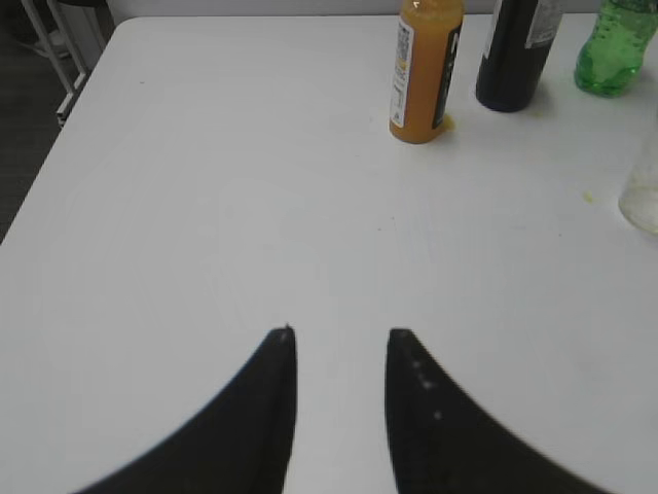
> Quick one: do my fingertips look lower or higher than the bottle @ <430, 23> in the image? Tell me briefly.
In the image, the fingertips appear lower than the bottle @ <430, 23>.
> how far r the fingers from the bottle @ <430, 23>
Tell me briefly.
Around 12.8in, I'd say.
